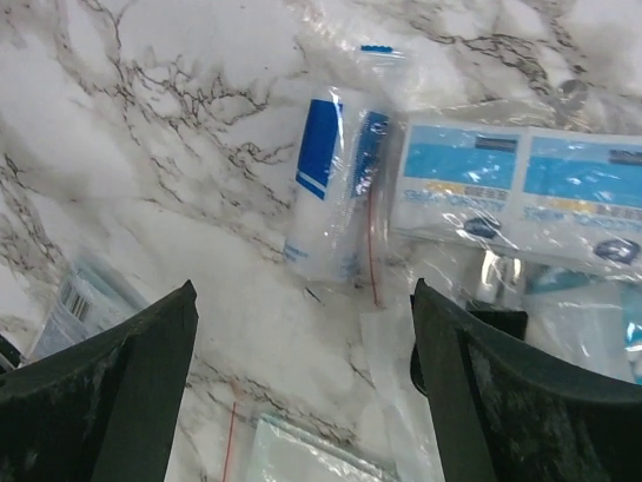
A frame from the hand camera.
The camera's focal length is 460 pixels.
1. What's the distance from my viewpoint to the smooth blue-and-white tube located at (325, 186) in mm? No need to be exact. Digits only.
195
2. which one closer to camera, the point at (130, 197) or the point at (419, 131)?
point at (419, 131)
3. Is it the case that the point at (7, 68) lies farther from the camera than the point at (389, 218)?
Yes.
4. How far does the point at (42, 162) lie from the point of view of this shot in mm? No need to be exact. Digits only.
269
5. How far into the scene is the point at (578, 70), counting from the camera in mm? No need to be exact. Digits only.
188
